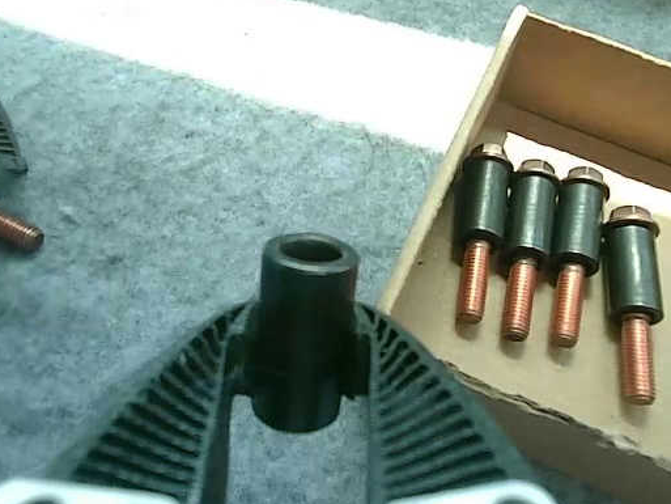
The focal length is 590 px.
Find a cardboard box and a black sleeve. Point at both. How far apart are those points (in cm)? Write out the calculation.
Cardboard box: at (580, 88), depth ≈ 25.6 cm
Black sleeve: at (306, 325), depth ≈ 10.9 cm
Offset in the image plane ≈ 13.4 cm
Depth offset = 25.6 - 10.9 = 14.7 cm
Total distance = √(offset in the image plane² + depth offset²) = √(13.4² + 14.7²) = 19.9 cm
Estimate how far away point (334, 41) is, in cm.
29.6
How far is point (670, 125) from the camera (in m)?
0.252
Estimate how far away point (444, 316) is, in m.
0.218
